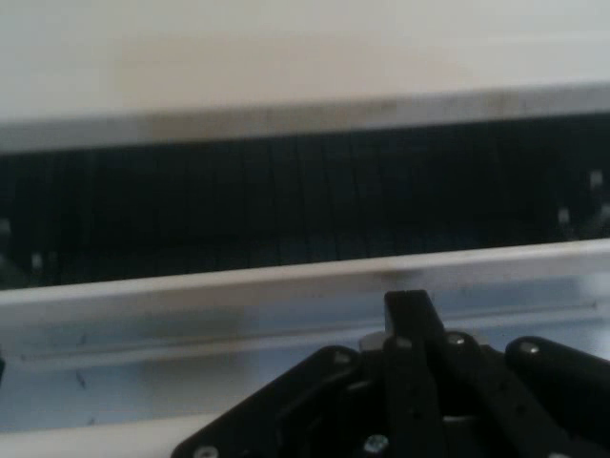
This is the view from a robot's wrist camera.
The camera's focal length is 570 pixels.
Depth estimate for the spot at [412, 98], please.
0.196m
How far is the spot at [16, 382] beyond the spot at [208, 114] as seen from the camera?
0.230m
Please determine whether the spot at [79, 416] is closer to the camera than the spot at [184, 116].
No
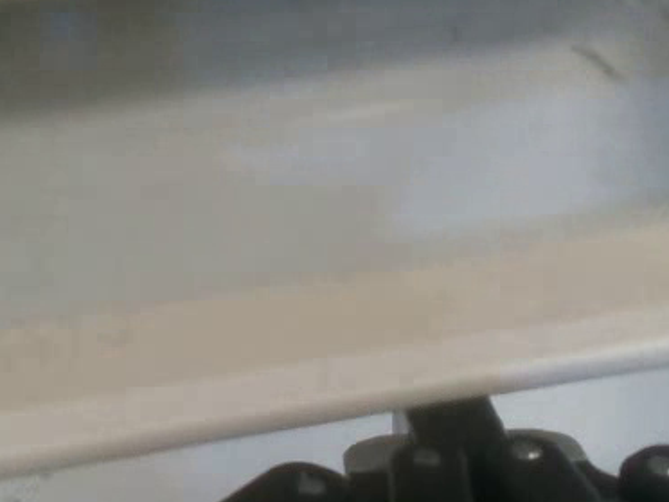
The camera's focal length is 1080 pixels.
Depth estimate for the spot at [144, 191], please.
0.355m
